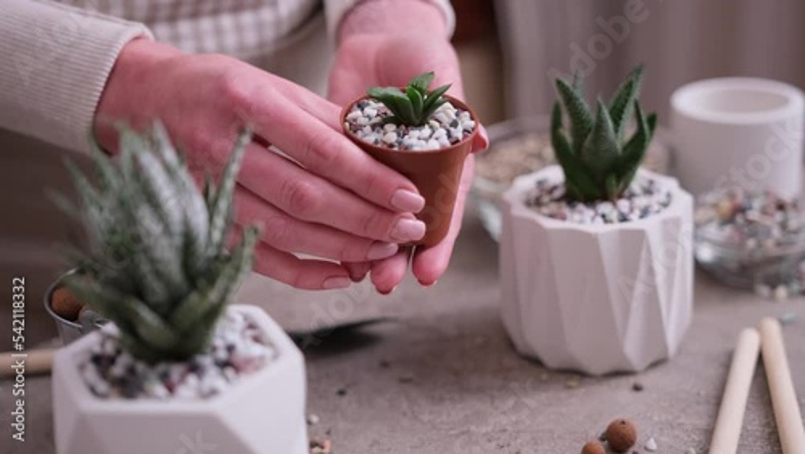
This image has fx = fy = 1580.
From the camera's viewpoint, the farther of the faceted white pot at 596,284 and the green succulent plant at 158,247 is the faceted white pot.
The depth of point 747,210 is 907 mm.
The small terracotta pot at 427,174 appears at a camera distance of 696 mm.
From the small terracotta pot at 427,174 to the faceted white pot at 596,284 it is 129 mm.
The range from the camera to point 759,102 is 994 mm.
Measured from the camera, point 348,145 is 693 mm away.
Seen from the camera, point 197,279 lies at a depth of 609 mm.
